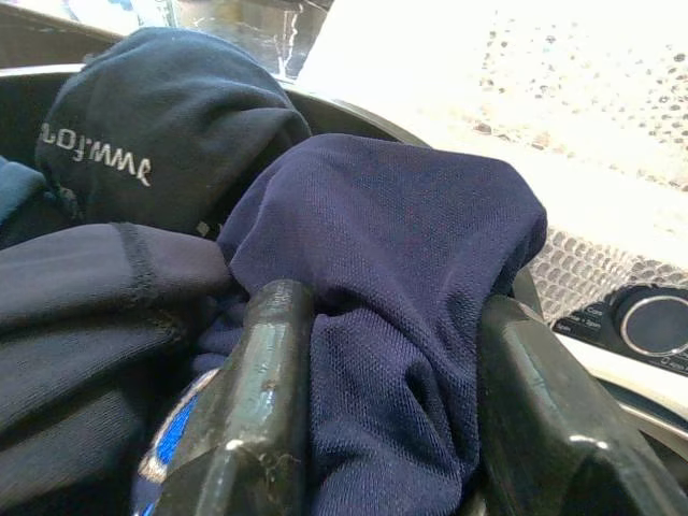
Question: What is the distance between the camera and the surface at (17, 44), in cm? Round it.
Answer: 47 cm

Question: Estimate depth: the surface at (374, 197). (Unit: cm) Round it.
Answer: 11 cm

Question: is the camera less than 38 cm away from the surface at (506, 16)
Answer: Yes

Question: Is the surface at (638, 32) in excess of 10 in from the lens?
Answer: No

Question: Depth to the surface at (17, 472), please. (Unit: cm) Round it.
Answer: 9 cm

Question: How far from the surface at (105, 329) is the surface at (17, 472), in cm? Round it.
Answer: 3 cm

